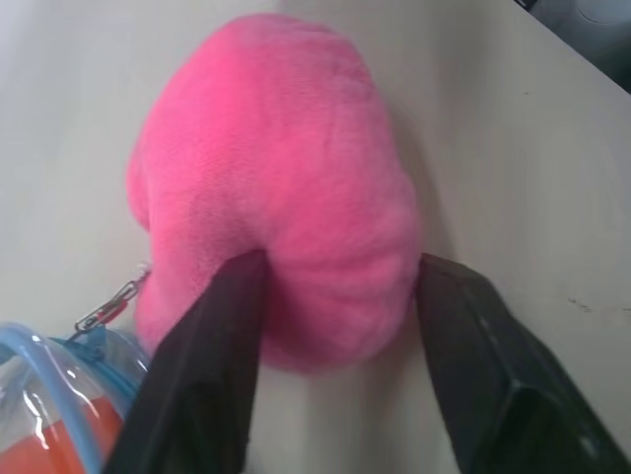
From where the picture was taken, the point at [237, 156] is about 85 millimetres away.
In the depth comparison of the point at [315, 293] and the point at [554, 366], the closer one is the point at [554, 366].
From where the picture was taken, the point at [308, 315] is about 91 millimetres away.
